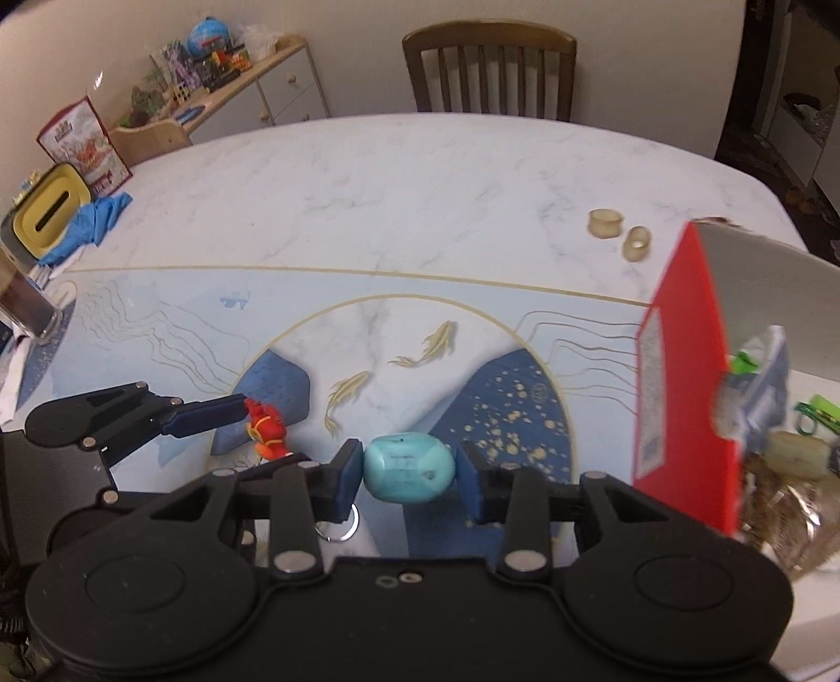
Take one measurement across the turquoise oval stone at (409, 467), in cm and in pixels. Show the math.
Real span ≈ 2.4 cm
Endpoints: (409, 432), (409, 504)
Span in the image = 504 − 432 = 72 px
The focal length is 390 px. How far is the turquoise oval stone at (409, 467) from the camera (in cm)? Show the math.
Depth = focal length × real span ÷ span in the image = 390 × 2.4 ÷ 72 = 13.0 cm
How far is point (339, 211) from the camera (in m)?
0.374
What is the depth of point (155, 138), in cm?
58.9
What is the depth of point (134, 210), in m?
0.505
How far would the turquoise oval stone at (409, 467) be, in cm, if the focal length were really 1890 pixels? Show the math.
Depth = focal length × real span ÷ span in the image = 1890 × 2.4 ÷ 72 = 63.0 cm
